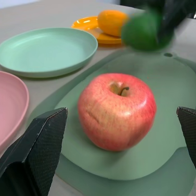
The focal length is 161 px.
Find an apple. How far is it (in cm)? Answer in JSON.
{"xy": [116, 110], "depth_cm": 13.8}
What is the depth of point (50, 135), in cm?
7.5
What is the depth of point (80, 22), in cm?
45.3
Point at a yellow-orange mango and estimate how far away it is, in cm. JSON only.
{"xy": [112, 21], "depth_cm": 38.7}
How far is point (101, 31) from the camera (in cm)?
44.4
